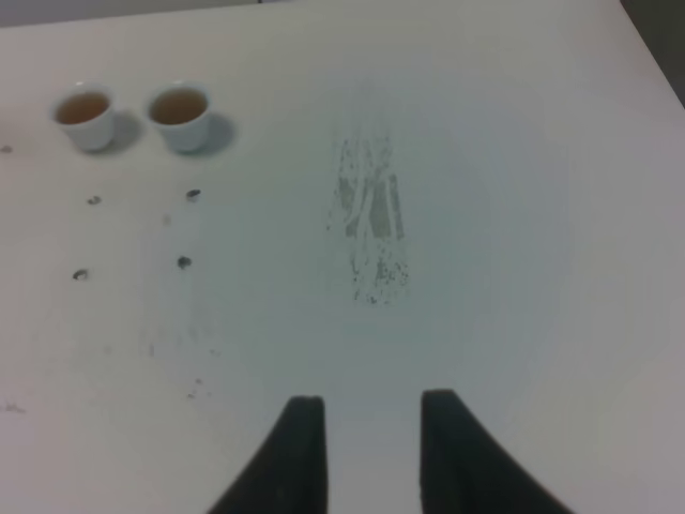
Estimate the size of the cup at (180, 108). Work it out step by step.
Real size ≈ 5.3 cm
Opposite edges: (165, 87), (205, 142)
Apparent size = √((205 - 165)² + (142 - 87)²) = 68 px
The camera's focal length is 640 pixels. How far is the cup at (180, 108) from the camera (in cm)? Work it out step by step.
Depth = focal length · real size / apparent size = 640 · 5.3 / 68 = 49.9 cm
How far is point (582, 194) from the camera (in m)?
0.48
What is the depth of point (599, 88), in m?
0.56
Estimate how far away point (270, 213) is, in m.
0.48
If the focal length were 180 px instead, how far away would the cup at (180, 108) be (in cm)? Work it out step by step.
Depth = focal length · real size / apparent size = 180 · 5.3 / 68 = 14.0 cm
